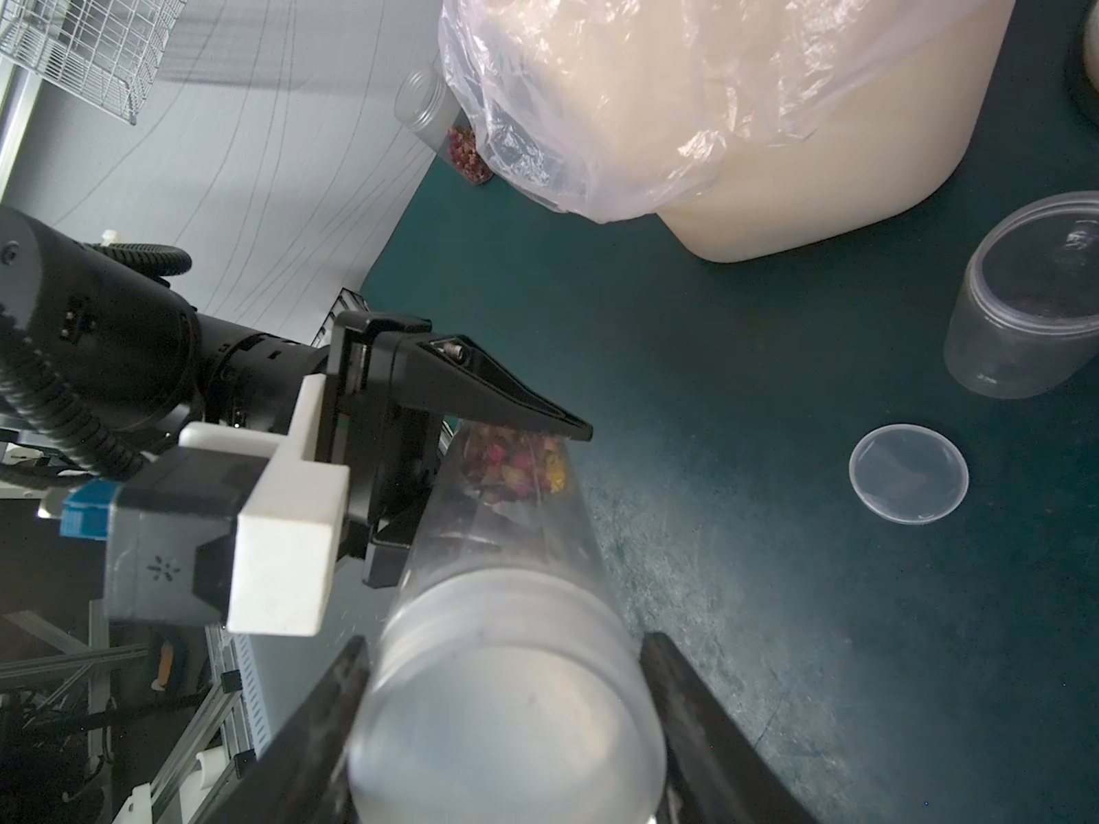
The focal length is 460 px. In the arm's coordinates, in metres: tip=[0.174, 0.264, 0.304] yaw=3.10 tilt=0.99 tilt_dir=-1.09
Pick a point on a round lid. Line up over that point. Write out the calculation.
Round lid: at (501, 742)
Spot straight below the gripper: (503, 664)
Error right in the picture ≈ 0.015 m
Error up in the picture ≈ -0.006 m
Picture right, in the arm's axes = (cos(yaw), sin(yaw)) = (cos(3.10), sin(3.10)) = (-0.999, 0.042)
Picture up, in the arm's axes = (-sin(yaw), cos(yaw)) = (-0.042, -0.999)
Move = error right × picture right + error up × picture up = 0.015 × (-0.999, 0.042) + (-0.006) × (-0.042, -0.999) = (-0.015, 0.007) m
New position = tip + move = (0.174, 0.264) + (-0.015, 0.007) = (0.159, 0.271) m
Distance to move = √((-0.015)² + 0.007²) = 0.017 m
Lined up before the move (within 0.02 m)? 0.017 < 0.02, so yes
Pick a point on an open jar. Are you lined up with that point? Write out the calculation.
Open jar: at (1047, 301)
Spot straight below the gripper: (503, 664)
Error right in the picture ≈ 0.145 m
Error up in the picture ≈ 0.120 m
Picture right, in the arm's axes = (cos(yaw), sin(yaw)) = (cos(3.10), sin(3.10)) = (-0.999, 0.042)
Picture up, in the arm's axes = (-sin(yaw), cos(yaw)) = (-0.042, -0.999)
Move = error right × picture right + error up × picture up = 0.145 × (-0.999, 0.042) + 0.120 × (-0.042, -0.999) = (-0.150, -0.114) m
New position = tip + move = (0.174, 0.264) + (-0.150, -0.114) = (0.024, 0.150) m
Distance to move = √((-0.150)² + (-0.114)²) = 0.188 m
Lined up (within 0.02 m)? 0.188 ≥ 0.02, so no
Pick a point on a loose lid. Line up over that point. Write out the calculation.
Loose lid: at (909, 471)
Spot straight below the gripper: (503, 664)
Error right in the picture ≈ 0.093 m
Error up in the picture ≈ 0.074 m
Picture right, in the arm's axes = (cos(yaw), sin(yaw)) = (cos(3.10), sin(3.10)) = (-0.999, 0.042)
Picture up, in the arm's axes = (-sin(yaw), cos(yaw)) = (-0.042, -0.999)
Move = error right × picture right + error up × picture up = 0.093 × (-0.999, 0.042) + 0.074 × (-0.042, -0.999) = (-0.096, -0.070) m
New position = tip + move = (0.174, 0.264) + (-0.096, -0.070) = (0.078, 0.194) m
Distance to move = √((-0.096)² + (-0.070)²) = 0.119 m
Lined up before the move (within 0.02 m)? 0.119 ≥ 0.02, so no
